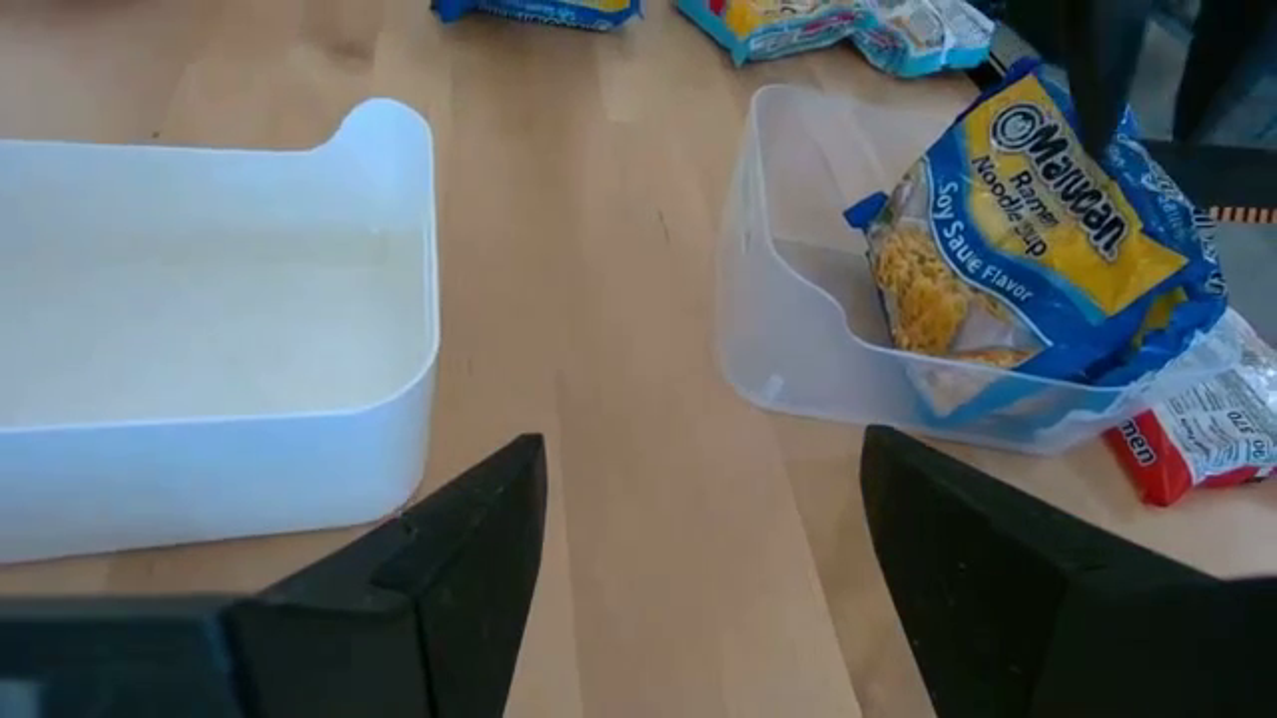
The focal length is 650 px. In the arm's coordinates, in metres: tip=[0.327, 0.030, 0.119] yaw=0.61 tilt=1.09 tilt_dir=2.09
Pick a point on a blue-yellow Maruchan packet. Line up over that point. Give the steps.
Blue-yellow Maruchan packet: pixel (1038, 220)
Spot straight below the gripper: (602, 681)
Gap right in the image ≈ 0.164 m
Gap up in the image ≈ 0.159 m
Image right, in the arm's axes = (cos(yaw), sin(yaw)) = (cos(0.61), sin(0.61)) = (0.820, 0.573)
Image up, in the arm's axes = (-sin(yaw), cos(yaw)) = (-0.573, 0.820)
Move = gap right × image right + gap up × image up = 0.164 × (0.820, 0.573) + 0.159 × (-0.573, 0.820) = (0.043, 0.224) m
Target = tip + move = (0.327, 0.030) + (0.043, 0.224) = (0.370, 0.254) m
Distance to move = √(0.043² + 0.224²) = 0.228 m
Lined up already (within 0.02 m)? 0.228 ≥ 0.02, so no
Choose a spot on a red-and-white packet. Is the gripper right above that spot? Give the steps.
Red-and-white packet: pixel (1198, 431)
Spot straight below the gripper: (602, 681)
Gap right in the image ≈ 0.267 m
Gap up in the image ≈ 0.110 m
Image right, in the arm's axes = (cos(yaw), sin(yaw)) = (cos(0.61), sin(0.61)) = (0.820, 0.573)
Image up, in the arm's axes = (-sin(yaw), cos(yaw)) = (-0.573, 0.820)
Move = gap right × image right + gap up × image up = 0.267 × (0.820, 0.573) + 0.110 × (-0.573, 0.820) = (0.156, 0.243) m
Target = tip + move = (0.327, 0.030) + (0.156, 0.243) = (0.483, 0.273) m
Distance to move = √(0.156² + 0.243²) = 0.289 m
Lined up (within 0.02 m)? 0.289 ≥ 0.02, so no
